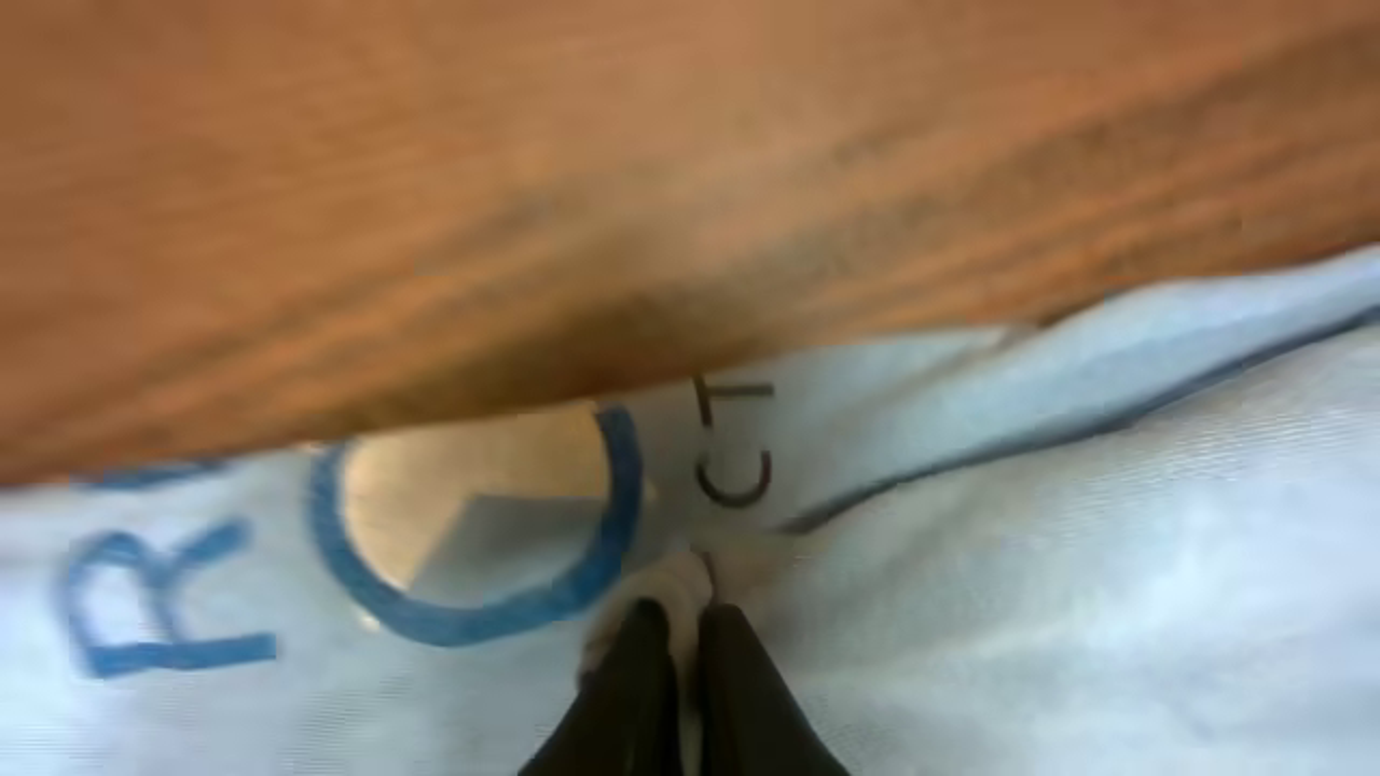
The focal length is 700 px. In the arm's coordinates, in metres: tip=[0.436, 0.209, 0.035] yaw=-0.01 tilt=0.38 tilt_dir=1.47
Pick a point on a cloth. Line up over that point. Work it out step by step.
Cloth: pixel (1031, 527)
Where the gripper would land: (677, 574)
Error right in the picture: about 0.059 m
Error up in the picture: about 0.010 m
Picture right, in the arm's axes = (cos(yaw), sin(yaw)) = (cos(-0.01), sin(-0.01)) = (1.000, -0.010)
Picture up, in the arm's axes = (-sin(yaw), cos(yaw)) = (0.010, 1.000)
Move = error right * picture right + error up * picture up = 0.059 * (1.000, -0.010) + 0.010 * (0.010, 1.000) = (0.059, 0.009) m
New position = tip + move = (0.436, 0.209) + (0.059, 0.009) = (0.495, 0.218) m
Length of the move = sqrt(0.059^2 + 0.009^2) = 0.060 m
Lined up to begin with (within 0.02 m)? 0.060 >= 0.02, so no
